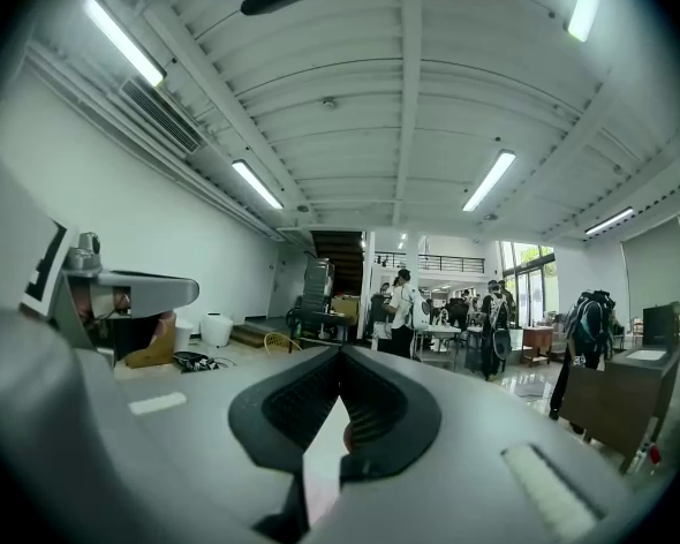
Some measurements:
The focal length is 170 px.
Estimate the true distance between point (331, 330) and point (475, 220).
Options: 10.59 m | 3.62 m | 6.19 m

3.62 m

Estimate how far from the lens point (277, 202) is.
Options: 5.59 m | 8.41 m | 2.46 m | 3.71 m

2.46 m

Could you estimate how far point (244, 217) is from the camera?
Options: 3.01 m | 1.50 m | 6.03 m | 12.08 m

3.01 m

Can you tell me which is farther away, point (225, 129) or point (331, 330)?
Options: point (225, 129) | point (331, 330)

point (331, 330)

